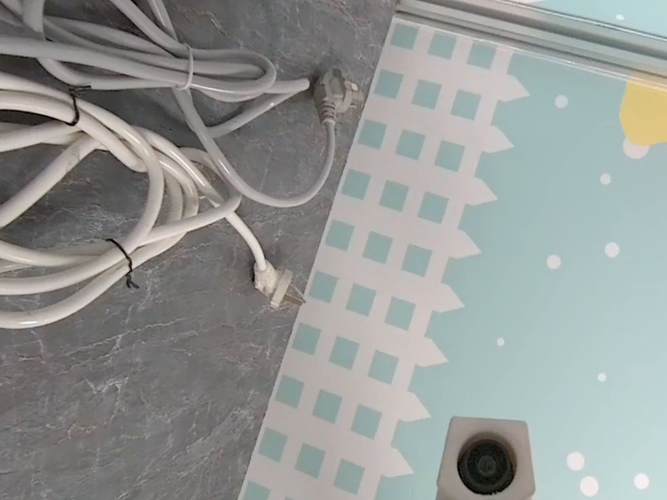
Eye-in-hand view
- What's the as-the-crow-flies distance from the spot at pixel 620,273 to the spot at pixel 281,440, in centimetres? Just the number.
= 42.3
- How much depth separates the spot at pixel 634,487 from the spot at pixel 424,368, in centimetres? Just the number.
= 11.7
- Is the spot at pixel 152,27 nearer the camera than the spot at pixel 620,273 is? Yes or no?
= yes
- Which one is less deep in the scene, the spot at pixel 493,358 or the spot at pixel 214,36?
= spot at pixel 214,36
